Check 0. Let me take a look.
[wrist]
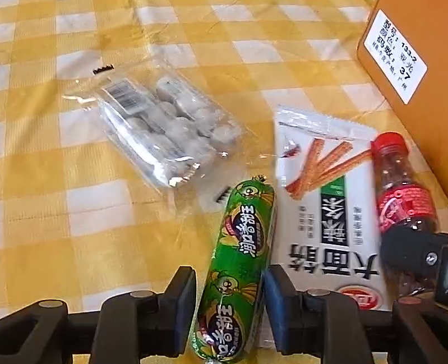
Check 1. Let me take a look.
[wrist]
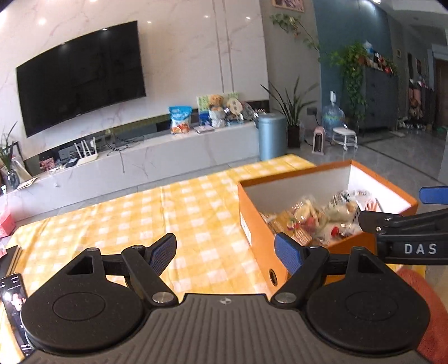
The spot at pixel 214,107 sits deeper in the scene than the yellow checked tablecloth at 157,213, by 121 cm.
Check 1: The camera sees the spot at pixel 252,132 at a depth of 177 cm.
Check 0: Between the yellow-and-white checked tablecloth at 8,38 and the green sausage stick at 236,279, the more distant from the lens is the yellow-and-white checked tablecloth.
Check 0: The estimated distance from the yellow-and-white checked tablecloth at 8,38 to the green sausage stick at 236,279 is 24 cm.
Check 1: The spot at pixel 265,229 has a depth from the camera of 27 cm.
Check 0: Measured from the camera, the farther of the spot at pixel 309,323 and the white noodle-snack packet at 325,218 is the white noodle-snack packet at 325,218.
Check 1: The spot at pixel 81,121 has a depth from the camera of 143 cm.
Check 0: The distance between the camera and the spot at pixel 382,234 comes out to 19 cm.
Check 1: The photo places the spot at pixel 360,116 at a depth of 211 cm.
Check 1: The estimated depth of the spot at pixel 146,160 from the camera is 156 cm.
